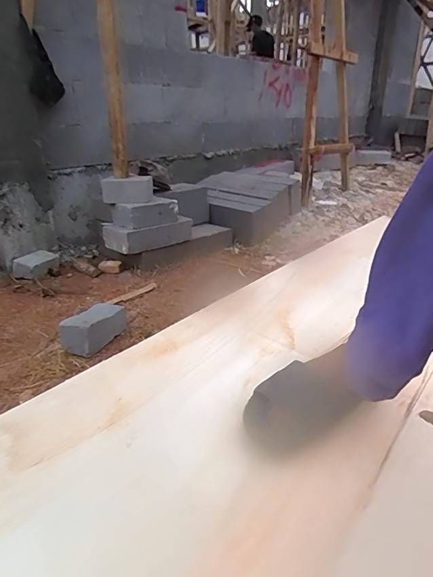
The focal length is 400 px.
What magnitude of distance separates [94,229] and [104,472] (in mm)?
1923

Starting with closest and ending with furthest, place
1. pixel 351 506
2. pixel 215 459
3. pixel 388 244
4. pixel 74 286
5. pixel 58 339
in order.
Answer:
1. pixel 388 244
2. pixel 351 506
3. pixel 215 459
4. pixel 58 339
5. pixel 74 286

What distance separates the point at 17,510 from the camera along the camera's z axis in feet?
1.548

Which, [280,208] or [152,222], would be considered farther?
[280,208]

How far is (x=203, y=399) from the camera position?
66.0 centimetres

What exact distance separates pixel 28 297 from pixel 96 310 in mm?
487

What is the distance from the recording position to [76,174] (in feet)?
7.175

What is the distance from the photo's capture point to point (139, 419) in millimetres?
614

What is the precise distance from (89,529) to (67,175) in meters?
2.002

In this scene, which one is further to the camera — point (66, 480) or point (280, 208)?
point (280, 208)

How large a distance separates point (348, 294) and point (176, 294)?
2.546ft

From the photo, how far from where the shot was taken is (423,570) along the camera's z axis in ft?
1.347

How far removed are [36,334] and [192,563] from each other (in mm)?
1087

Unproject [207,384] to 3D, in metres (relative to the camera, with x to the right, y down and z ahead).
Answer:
(-0.016, 0.168, 0.695)

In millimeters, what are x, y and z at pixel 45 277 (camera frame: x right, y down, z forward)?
(-801, -49, 1857)

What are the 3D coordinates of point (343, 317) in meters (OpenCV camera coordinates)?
(0.306, 0.069, 0.955)

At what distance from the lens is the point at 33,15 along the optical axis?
5.928 feet

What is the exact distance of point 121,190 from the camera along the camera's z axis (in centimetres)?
178.9

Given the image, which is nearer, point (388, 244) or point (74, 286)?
point (388, 244)

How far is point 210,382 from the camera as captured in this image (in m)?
0.702

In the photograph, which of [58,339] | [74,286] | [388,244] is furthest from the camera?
[74,286]

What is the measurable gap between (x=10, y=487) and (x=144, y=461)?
16.6 cm

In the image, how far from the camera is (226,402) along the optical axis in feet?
2.121
